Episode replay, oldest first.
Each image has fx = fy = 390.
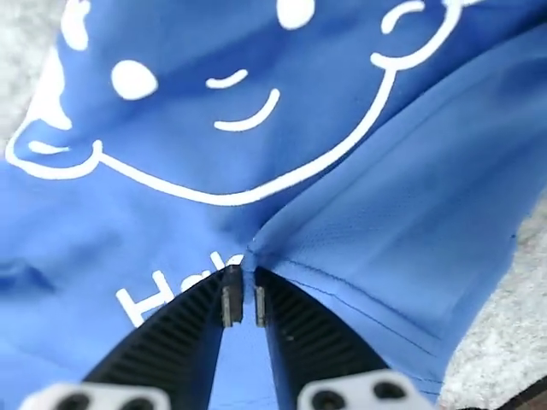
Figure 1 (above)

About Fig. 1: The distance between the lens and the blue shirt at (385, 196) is one hundred nineteen millimetres.
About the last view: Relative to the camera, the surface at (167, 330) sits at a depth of ninety-three millimetres.
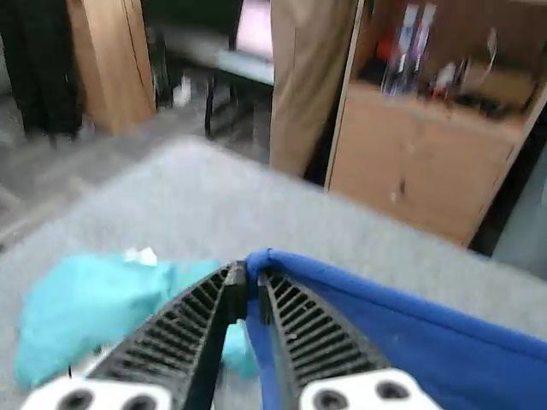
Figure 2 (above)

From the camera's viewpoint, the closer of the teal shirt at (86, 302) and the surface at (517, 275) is the teal shirt at (86, 302).
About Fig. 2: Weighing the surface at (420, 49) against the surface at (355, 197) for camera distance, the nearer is the surface at (420, 49).
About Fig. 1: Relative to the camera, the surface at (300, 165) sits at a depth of one hundred thirteen millimetres.
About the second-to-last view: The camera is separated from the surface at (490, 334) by one hundred seventy-eight millimetres.
